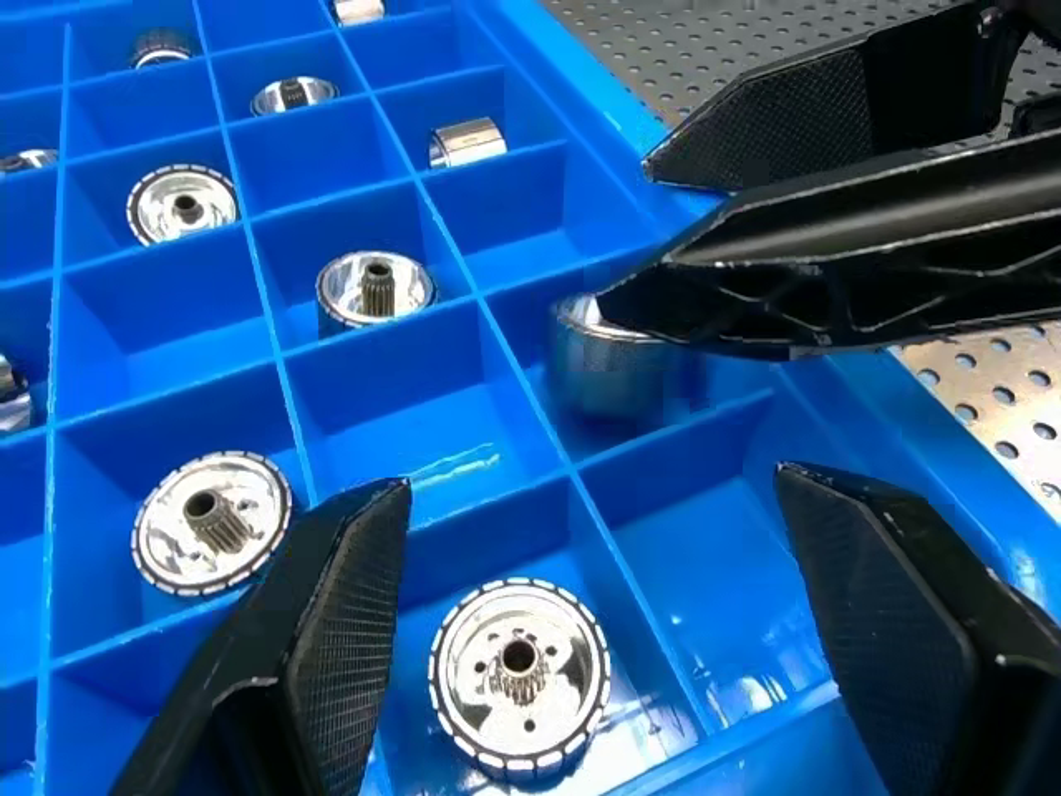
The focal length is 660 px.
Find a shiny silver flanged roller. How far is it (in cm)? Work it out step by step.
Location: (521, 662)
Edge pixels: (475, 763), (562, 589)
Size in the image = sqrt((562 - 475)^2 + (763 - 589)^2) = 195 px
Physical size: about 3.7 cm
Depth = focal length * physical size / size in the image = 660 * 3.7 / 195 = 12.5 cm
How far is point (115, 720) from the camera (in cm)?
13.0
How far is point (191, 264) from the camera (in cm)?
19.1
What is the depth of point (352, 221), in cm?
20.2
